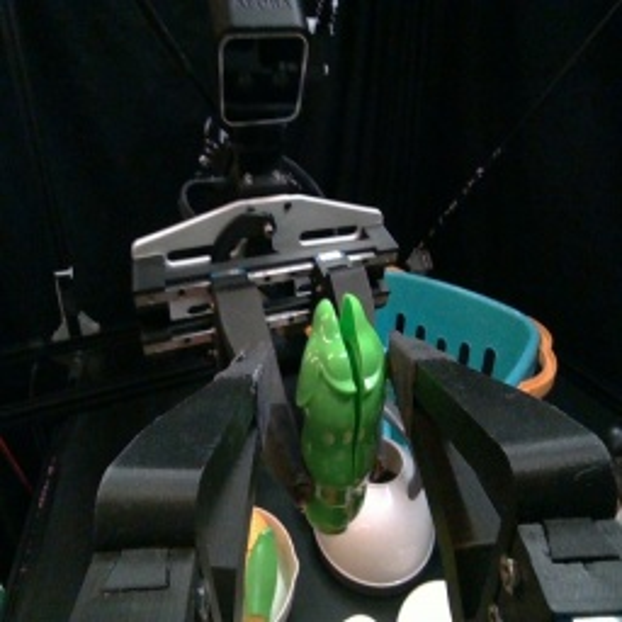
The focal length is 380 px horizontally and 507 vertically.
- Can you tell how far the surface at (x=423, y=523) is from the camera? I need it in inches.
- Estimated at 12.8in.
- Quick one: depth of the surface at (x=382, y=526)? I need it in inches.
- Its depth is about 12.5in.
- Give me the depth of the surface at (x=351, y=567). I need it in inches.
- 12.6in from the camera.
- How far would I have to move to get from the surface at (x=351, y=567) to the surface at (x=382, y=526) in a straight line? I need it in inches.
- It comes to 1.5in.
